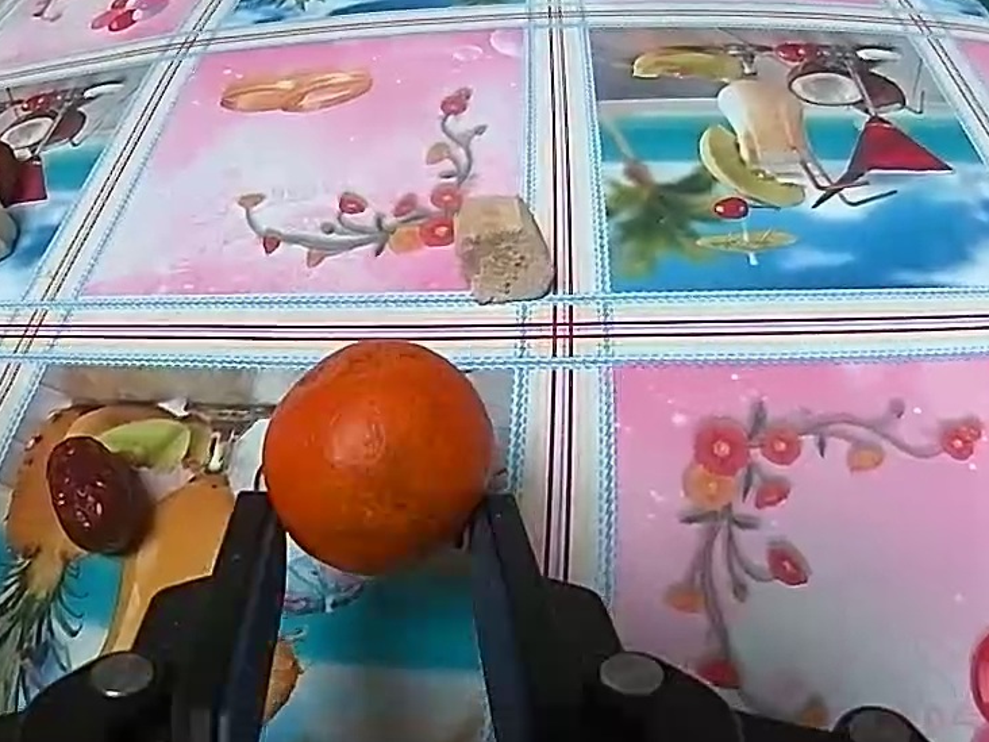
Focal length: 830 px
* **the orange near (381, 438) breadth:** 3.2 cm
